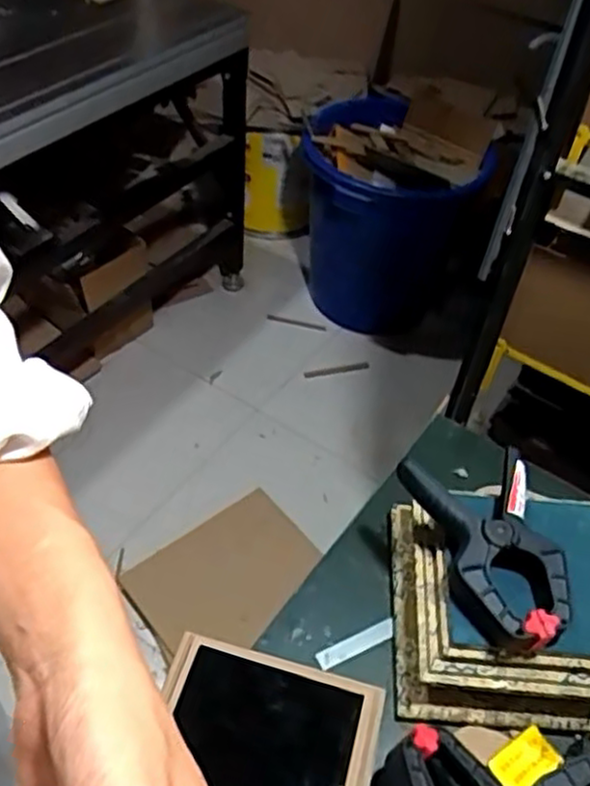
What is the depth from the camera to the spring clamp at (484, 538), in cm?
55.7
